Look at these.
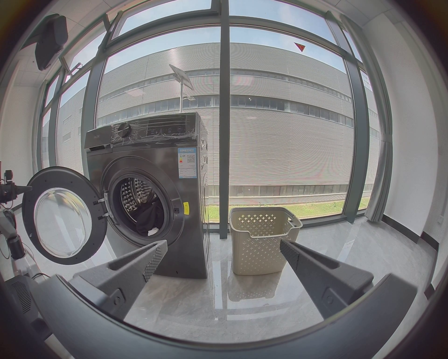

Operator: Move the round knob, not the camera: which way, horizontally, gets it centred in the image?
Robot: right
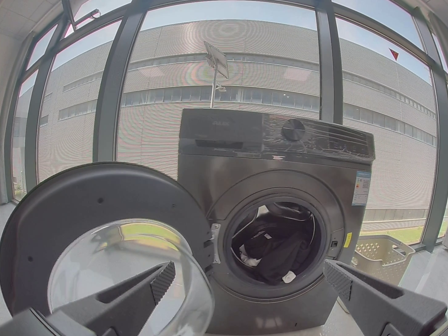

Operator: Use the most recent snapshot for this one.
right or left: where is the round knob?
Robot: right
